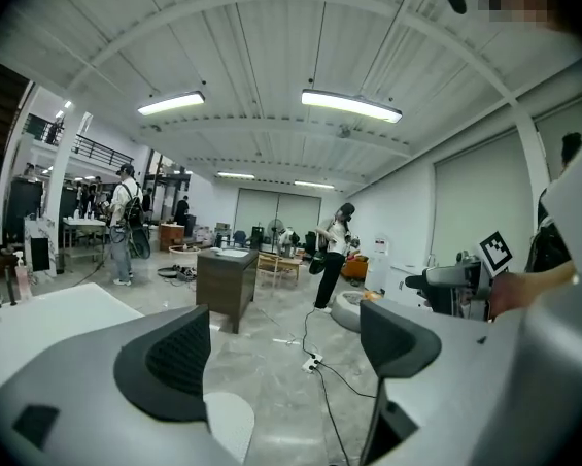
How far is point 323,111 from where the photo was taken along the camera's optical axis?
75.17 inches

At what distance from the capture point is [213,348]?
1048 millimetres

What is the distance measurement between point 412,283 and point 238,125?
114.42 inches

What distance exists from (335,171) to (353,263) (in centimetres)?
250.4

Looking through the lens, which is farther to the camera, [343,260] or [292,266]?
[292,266]

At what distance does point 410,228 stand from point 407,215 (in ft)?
0.885

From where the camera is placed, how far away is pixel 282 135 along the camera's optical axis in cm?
269.4

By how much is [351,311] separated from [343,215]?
1226 millimetres

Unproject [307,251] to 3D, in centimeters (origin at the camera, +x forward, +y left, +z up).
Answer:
(536.8, -57.3, -63.1)

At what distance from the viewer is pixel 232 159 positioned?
155.93 inches

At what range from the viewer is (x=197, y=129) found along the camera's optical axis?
2184 mm

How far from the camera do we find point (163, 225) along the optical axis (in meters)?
3.498

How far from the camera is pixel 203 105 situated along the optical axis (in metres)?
1.814

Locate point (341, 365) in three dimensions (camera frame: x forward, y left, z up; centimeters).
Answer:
(104.7, -43.0, -111.2)

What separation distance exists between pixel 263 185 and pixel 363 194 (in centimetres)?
319.2

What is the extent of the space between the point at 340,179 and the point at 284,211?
1.932 m

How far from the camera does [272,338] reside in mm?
1339

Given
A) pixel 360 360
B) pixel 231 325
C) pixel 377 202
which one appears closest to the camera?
pixel 360 360

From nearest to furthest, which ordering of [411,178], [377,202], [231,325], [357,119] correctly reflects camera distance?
[231,325] < [357,119] < [411,178] < [377,202]

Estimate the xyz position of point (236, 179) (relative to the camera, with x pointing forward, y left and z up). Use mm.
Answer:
(4689, 1755, 1715)

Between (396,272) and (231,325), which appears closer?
(231,325)

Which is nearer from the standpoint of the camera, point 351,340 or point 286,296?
point 351,340

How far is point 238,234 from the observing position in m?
4.949
